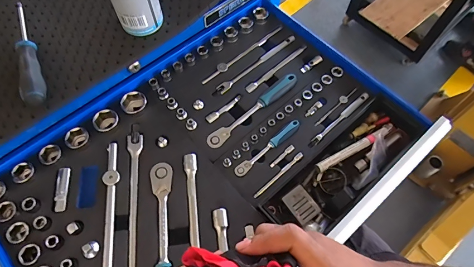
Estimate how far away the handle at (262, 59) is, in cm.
58.9
